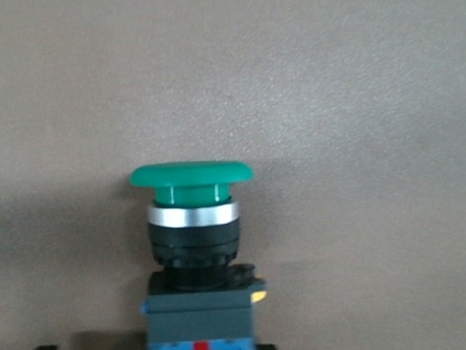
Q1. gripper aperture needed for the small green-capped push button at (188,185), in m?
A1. 0.013m

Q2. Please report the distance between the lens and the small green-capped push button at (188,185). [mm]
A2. 127mm

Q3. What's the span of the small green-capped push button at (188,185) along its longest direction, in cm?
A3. 3.0cm

